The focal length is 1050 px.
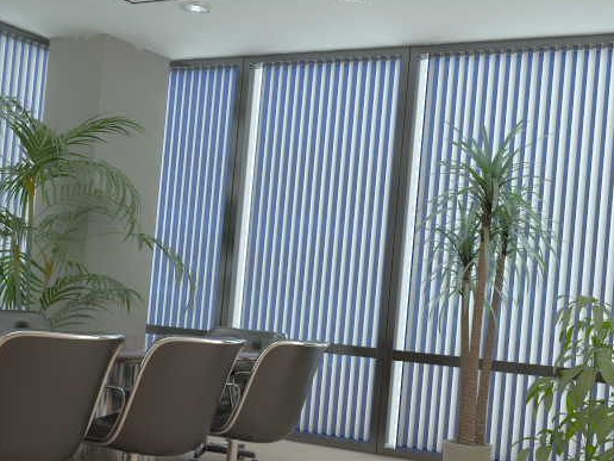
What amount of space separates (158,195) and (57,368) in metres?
5.37

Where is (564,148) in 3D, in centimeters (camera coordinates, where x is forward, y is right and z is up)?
(725, 178, 57)

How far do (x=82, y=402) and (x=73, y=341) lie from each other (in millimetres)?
304

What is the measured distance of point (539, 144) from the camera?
7.37 m

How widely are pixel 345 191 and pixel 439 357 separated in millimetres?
1563

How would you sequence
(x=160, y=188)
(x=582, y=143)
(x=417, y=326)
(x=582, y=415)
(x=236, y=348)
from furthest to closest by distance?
(x=160, y=188)
(x=417, y=326)
(x=582, y=143)
(x=582, y=415)
(x=236, y=348)

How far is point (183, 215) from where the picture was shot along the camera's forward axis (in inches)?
356

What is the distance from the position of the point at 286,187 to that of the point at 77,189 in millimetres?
1683

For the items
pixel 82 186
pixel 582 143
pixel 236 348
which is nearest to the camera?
pixel 236 348

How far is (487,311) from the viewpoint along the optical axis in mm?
6962

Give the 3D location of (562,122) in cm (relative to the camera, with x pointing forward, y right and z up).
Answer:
(731, 178, 75)

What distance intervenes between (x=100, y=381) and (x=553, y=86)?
441 centimetres

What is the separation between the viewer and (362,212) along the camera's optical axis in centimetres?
811

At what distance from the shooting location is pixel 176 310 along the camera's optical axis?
8968 mm

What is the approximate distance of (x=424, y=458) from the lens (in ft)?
24.4

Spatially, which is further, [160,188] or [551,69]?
[160,188]

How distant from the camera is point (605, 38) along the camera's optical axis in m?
7.09

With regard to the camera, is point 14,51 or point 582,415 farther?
point 14,51

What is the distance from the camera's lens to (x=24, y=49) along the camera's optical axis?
8.65m

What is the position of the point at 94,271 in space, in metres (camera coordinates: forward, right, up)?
(8.33, -1.67, -0.32)

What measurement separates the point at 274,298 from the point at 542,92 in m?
2.66

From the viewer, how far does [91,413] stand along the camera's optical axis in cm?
419

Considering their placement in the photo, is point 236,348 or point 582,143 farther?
point 582,143
